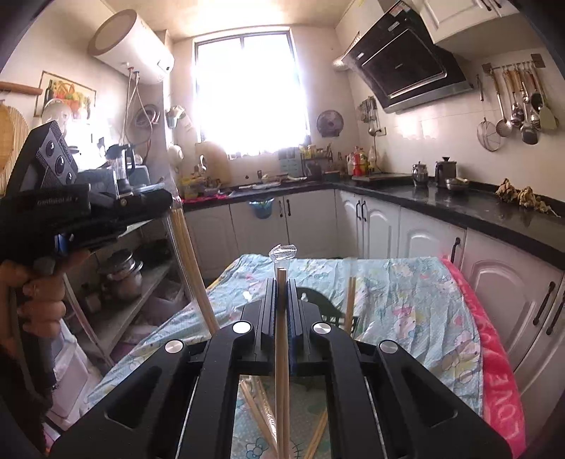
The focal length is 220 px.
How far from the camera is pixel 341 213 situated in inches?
63.52

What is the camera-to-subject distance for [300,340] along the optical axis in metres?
0.075

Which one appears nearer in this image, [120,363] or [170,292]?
[120,363]

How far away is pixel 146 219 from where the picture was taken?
0.467ft

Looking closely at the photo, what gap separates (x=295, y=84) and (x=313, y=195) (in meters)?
1.350

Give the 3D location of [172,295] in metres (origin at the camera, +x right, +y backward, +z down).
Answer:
(-0.685, -1.205, 0.401)

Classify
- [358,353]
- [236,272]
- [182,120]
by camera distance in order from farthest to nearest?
[182,120] → [236,272] → [358,353]

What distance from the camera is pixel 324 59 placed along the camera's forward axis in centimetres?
183.5

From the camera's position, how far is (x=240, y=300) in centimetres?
57.8

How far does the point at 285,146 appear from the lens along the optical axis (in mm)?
2079

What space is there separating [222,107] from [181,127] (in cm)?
47.7

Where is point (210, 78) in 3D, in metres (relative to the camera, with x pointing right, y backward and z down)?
(-0.764, -1.836, -1.670)

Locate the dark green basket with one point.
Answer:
(318, 300)

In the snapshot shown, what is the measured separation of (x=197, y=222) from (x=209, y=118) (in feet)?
3.803

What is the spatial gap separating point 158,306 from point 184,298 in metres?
0.236

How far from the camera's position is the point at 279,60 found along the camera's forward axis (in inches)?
73.58

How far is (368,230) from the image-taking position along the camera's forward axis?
1.239 m

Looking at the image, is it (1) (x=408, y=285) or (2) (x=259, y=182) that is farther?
(2) (x=259, y=182)

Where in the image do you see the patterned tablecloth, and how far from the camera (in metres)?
[406, 300], 0.453 metres
